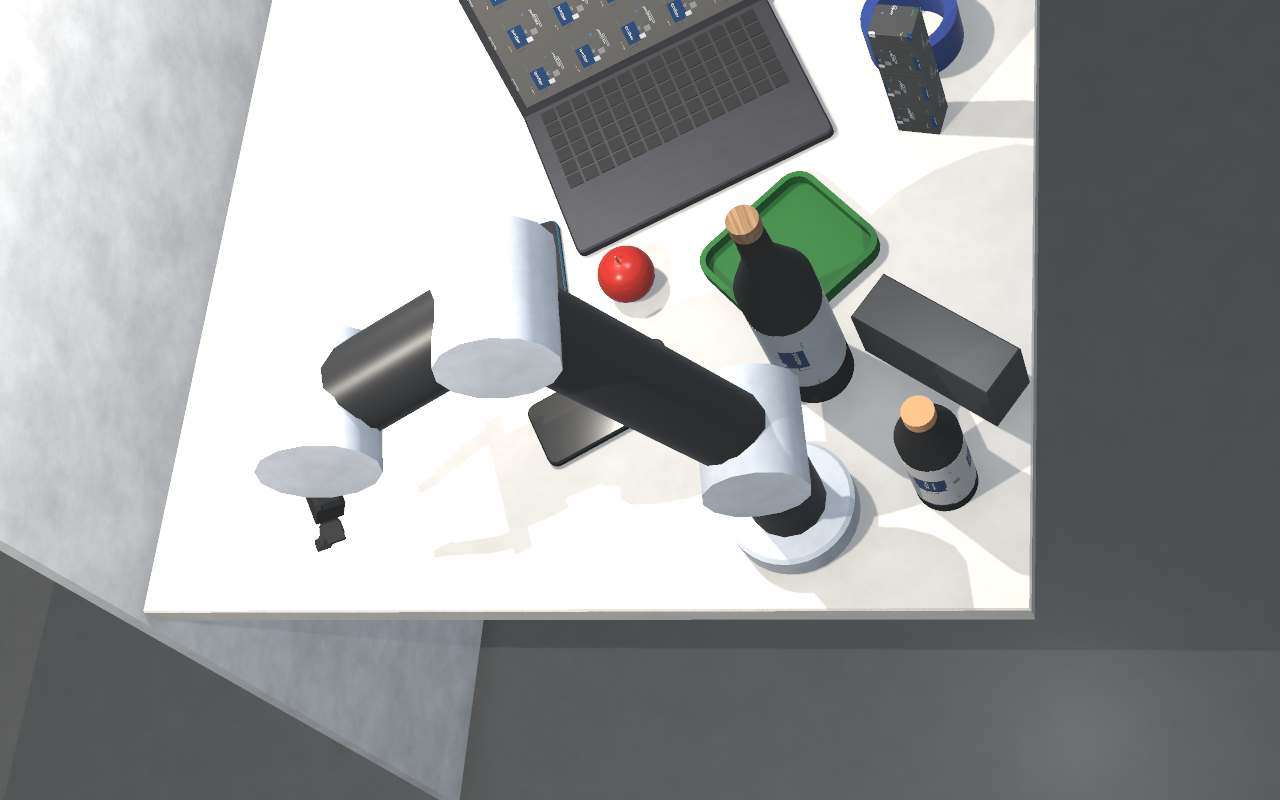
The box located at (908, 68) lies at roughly 5.9 feet from the camera.
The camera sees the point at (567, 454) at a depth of 6.1 feet.
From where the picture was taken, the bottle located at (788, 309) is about 5.4 feet away.
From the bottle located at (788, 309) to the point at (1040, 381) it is 3.8 feet.
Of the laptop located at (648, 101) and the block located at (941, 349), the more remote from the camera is the laptop.
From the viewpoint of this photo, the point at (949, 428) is 5.3 feet away.
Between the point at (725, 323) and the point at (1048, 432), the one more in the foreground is the point at (725, 323).
